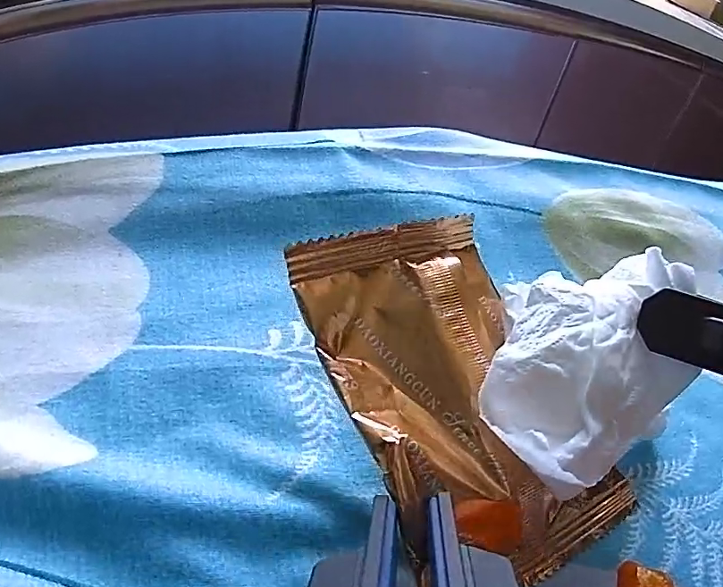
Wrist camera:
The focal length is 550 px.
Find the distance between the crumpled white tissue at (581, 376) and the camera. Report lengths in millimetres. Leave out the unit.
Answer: 128
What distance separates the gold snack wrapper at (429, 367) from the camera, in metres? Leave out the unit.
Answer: 0.133
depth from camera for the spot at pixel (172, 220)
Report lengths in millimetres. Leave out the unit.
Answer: 196
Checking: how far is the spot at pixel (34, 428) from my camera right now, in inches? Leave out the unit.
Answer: 5.1
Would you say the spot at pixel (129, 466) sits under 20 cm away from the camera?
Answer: yes
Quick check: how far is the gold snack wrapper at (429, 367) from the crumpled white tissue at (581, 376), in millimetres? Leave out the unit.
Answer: 38
